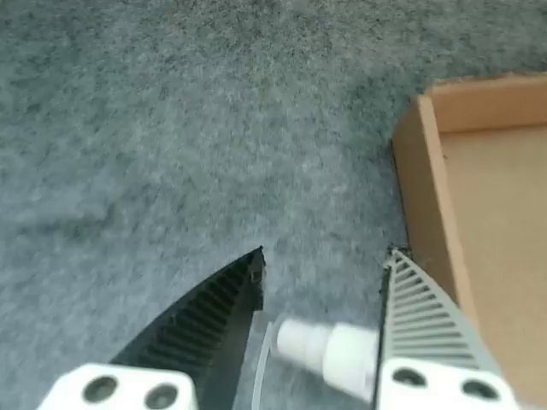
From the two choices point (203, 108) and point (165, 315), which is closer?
point (165, 315)

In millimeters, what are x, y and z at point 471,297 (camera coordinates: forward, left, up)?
(130, -66, -31)

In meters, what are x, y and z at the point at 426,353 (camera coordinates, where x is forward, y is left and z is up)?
(0.079, -0.031, -0.030)

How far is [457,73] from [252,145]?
0.354 feet

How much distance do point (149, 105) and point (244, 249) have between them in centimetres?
8.5

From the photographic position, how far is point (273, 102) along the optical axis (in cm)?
18.9

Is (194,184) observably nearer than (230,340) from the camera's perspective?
No

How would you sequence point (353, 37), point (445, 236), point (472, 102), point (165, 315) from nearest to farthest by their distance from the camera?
1. point (165, 315)
2. point (445, 236)
3. point (472, 102)
4. point (353, 37)

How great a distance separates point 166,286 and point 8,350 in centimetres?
7.1

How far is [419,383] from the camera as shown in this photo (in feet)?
0.237

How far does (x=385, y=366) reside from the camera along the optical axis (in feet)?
0.242

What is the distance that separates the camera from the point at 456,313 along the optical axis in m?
0.091

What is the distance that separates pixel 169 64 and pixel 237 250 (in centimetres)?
9.9

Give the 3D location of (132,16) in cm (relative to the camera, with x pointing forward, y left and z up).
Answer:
(19.9, 7.2, 9.7)

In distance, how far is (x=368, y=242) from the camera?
17.4cm

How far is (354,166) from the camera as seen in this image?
0.596 feet

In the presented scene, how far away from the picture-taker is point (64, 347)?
164mm

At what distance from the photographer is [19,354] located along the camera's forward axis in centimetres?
16.4

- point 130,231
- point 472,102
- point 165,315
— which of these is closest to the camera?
point 165,315

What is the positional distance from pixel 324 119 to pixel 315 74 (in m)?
0.024

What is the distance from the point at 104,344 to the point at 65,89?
0.403 ft

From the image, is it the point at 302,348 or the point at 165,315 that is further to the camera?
the point at 302,348

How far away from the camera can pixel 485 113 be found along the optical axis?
16.5 centimetres
